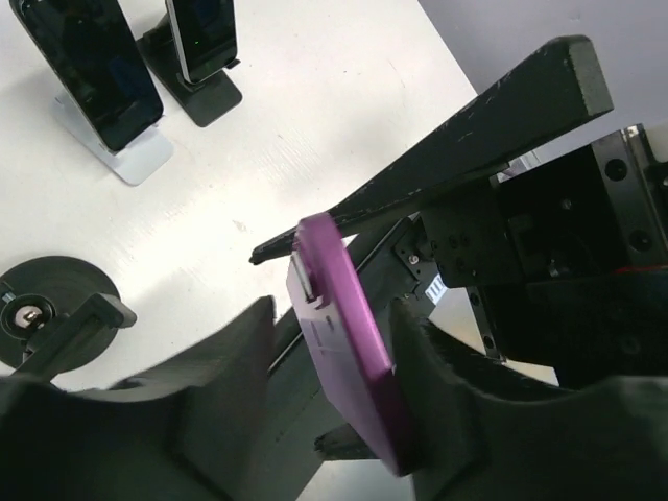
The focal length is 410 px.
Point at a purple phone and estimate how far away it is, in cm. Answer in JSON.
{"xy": [347, 347], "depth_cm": 10.5}
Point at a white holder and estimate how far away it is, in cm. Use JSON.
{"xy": [149, 150], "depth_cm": 44.7}
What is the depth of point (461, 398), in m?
0.062
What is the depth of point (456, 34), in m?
0.715
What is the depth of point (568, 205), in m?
0.134
